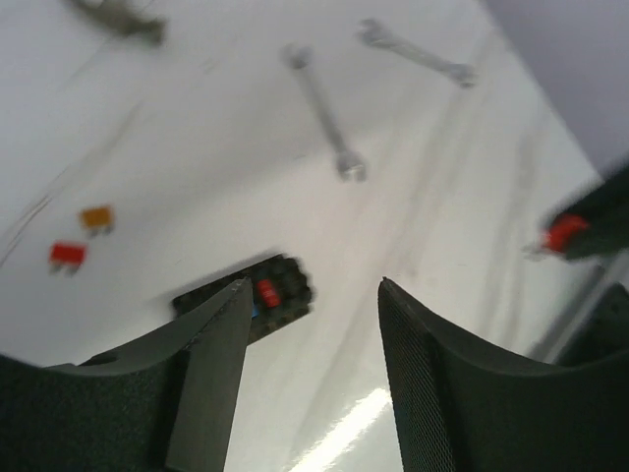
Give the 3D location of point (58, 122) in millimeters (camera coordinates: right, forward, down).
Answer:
(-185, 275, -83)

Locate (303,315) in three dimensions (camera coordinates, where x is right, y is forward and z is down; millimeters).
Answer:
(-9, 299, 60)

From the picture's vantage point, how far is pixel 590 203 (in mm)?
131

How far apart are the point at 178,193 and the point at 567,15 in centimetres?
60.1

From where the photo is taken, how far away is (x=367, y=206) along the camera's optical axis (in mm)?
369

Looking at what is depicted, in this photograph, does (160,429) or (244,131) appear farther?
(244,131)

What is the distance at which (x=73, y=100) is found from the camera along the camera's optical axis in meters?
0.284

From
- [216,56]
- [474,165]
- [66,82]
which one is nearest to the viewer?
[66,82]

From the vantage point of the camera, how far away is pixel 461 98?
0.486 meters

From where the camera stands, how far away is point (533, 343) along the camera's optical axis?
40.5 cm

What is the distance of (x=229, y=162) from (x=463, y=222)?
256 mm

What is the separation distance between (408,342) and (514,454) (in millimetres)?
51

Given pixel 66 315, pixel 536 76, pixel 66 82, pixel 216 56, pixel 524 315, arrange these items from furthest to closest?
pixel 536 76 > pixel 524 315 > pixel 216 56 > pixel 66 82 > pixel 66 315

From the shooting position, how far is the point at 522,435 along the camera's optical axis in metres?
0.050

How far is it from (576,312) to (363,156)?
319mm

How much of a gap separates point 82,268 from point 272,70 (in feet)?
0.811

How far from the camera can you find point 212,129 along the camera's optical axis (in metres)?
0.326

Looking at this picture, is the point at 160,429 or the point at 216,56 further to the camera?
the point at 216,56

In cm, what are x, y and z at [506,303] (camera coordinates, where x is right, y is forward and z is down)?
(20.4, 40.6, 7.0)

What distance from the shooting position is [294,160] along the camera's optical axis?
1.152 feet

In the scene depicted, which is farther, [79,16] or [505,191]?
[505,191]

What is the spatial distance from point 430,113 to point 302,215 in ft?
0.744

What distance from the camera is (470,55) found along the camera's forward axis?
0.526 metres
